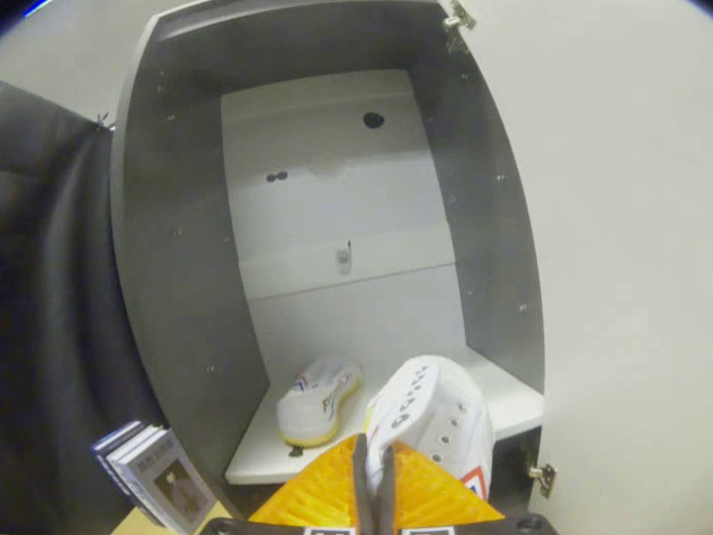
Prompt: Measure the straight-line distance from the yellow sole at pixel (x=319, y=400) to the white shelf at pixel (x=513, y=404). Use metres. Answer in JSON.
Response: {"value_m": 0.207}

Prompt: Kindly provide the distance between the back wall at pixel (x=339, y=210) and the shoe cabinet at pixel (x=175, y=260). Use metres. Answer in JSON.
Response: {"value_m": 0.293}

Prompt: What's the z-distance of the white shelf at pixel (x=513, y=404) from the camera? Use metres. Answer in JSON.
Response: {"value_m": 0.303}

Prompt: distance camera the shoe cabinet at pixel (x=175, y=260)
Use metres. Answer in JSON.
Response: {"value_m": 0.294}

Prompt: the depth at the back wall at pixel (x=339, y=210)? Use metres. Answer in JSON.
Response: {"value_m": 0.530}

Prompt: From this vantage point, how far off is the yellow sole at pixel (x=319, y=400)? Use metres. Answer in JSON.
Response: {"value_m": 0.300}

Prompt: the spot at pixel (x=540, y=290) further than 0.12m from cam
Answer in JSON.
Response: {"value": true}

